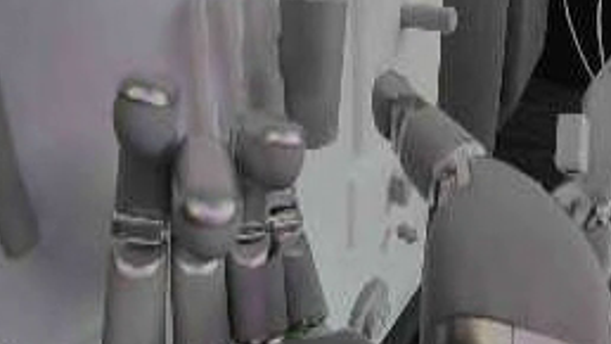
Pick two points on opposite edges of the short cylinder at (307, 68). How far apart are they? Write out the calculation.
Actual size ≈ 2.9 cm
Opposite edges: (280, 68), (342, 68)
Apparent size = 342 - 280 = 62 px
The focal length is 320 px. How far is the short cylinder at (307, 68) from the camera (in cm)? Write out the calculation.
Depth = focal length · actual size / apparent size = 320 · 2.9 / 62 = 15.0 cm
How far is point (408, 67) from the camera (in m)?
0.26
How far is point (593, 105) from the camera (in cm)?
26.7
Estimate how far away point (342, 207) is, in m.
0.23
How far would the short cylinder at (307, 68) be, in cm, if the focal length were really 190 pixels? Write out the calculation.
Depth = focal length · actual size / apparent size = 190 · 2.9 / 62 = 8.9 cm
